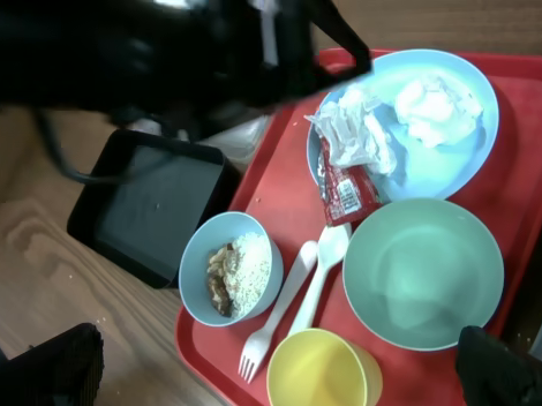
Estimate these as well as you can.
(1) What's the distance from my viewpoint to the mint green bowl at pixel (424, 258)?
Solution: 33.1 cm.
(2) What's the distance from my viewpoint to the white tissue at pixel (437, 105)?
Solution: 35.8 cm.
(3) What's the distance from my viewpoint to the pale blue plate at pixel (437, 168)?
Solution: 35.4 cm.
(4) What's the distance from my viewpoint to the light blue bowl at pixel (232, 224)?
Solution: 41.7 cm.
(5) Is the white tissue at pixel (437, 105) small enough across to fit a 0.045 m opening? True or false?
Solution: False.
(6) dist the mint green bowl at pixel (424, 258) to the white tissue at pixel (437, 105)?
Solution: 14.8 cm.
